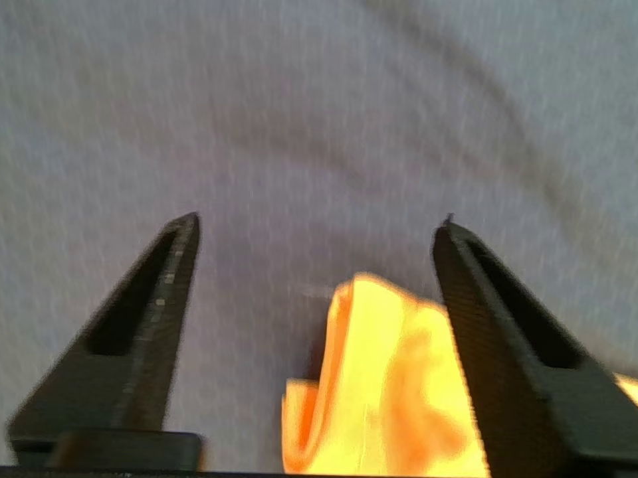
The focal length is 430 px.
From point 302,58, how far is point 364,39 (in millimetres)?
21

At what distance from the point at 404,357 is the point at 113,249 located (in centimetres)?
10.4

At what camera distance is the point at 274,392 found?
0.151 metres

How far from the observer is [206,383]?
14.9 cm

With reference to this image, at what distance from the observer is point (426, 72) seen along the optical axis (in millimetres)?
143

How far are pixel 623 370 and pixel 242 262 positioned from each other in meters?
0.135

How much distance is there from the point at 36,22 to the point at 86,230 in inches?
2.83

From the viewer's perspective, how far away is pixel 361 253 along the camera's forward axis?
0.477 ft

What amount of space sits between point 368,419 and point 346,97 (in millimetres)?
106

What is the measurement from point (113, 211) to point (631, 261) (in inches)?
6.87

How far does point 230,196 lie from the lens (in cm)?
14.3

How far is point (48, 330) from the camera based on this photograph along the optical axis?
0.145m

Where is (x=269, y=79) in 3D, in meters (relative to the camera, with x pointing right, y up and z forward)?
(-0.017, 0.053, 0.141)

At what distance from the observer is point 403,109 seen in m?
0.144

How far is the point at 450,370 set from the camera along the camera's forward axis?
0.464 feet

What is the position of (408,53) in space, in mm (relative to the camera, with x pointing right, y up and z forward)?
(28, 60, 143)

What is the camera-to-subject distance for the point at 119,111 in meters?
0.140

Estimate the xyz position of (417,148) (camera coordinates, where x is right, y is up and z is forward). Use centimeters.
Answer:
(3.2, 3.0, 14.5)
